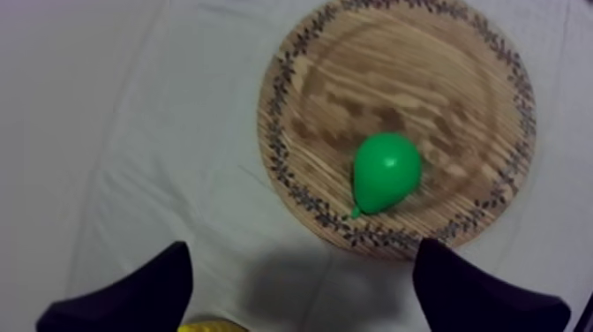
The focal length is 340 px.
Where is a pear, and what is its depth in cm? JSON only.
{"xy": [386, 172], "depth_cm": 33.0}
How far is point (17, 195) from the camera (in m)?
0.349
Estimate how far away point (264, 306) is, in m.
0.416
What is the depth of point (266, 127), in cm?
42.4
